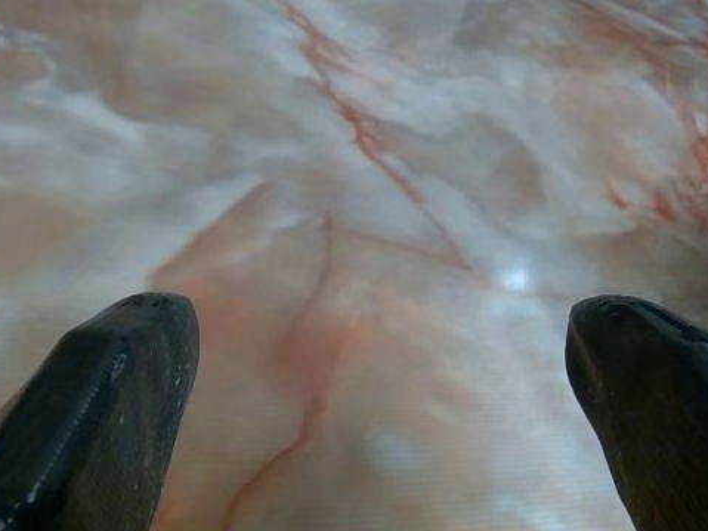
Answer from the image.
what depth is pixel (503, 9) at
A) 38 cm B) 26 cm
A) 38 cm
depth from camera for pixel (596, 172)
A) 18 cm B) 26 cm
B) 26 cm
Tell me the distance from the viewpoint to pixel (342, 431).
A) 20 cm B) 30 cm C) 44 cm D) 14 cm
D) 14 cm
Any idea how far pixel (596, 172) is from pixel (61, 191)?
A) 35 cm B) 8 cm C) 21 cm D) 13 cm
C) 21 cm
Find the real distance, not the image one, between pixel (113, 207) and pixel (438, 429).
A) 11 cm B) 7 cm C) 3 cm D) 5 cm
A) 11 cm
Any idea how far pixel (503, 9) is from pixel (342, 431)?
A) 144 cm B) 15 cm C) 68 cm D) 32 cm
D) 32 cm
